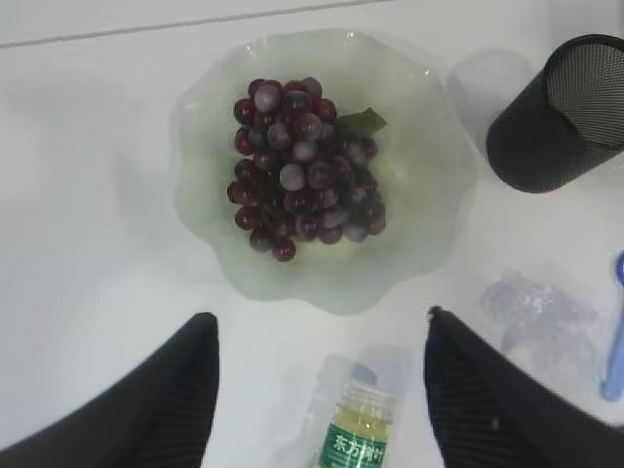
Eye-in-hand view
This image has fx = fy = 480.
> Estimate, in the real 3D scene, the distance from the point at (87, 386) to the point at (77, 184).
roughly 15.9 cm
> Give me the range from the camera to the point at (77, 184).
roughly 39.7 cm
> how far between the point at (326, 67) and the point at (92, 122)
roughly 20.3 cm
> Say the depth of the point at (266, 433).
roughly 35.7 cm
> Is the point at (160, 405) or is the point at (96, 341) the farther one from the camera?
the point at (96, 341)
